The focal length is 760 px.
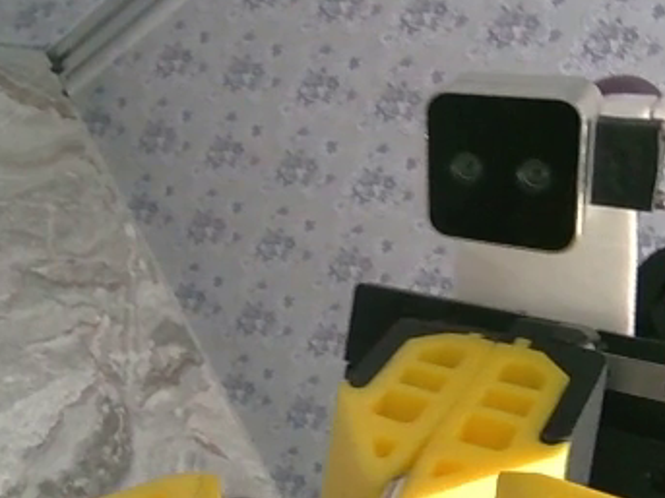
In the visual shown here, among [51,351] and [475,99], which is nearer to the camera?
[475,99]

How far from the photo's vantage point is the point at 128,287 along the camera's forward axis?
0.746 meters

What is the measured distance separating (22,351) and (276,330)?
29.4 centimetres

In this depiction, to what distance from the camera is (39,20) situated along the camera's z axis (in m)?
0.787

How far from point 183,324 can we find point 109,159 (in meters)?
0.233

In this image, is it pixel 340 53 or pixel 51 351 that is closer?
pixel 51 351

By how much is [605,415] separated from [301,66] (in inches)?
24.70

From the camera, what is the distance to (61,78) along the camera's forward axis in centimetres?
86.5

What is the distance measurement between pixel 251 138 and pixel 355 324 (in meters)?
0.612

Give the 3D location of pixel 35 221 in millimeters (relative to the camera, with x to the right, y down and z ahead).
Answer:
(-265, -25, 684)

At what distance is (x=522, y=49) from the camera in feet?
2.262

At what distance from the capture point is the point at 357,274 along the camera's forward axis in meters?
0.789

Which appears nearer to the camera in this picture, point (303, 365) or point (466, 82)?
point (466, 82)

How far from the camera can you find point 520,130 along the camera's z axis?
187mm

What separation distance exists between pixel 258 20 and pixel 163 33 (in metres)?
0.118

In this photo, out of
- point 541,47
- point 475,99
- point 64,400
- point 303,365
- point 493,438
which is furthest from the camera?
point 303,365

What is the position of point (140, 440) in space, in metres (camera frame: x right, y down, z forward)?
(-0.166, 0.166, 0.665)

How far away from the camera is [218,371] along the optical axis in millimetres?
873

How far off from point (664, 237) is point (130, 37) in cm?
59.2

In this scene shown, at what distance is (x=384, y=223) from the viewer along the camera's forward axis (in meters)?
0.769

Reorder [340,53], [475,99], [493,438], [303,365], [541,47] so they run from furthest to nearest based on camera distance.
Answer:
[303,365], [340,53], [541,47], [475,99], [493,438]

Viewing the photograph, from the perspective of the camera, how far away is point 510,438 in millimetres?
151

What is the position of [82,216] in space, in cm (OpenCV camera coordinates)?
(-24.2, -3.2, 74.0)
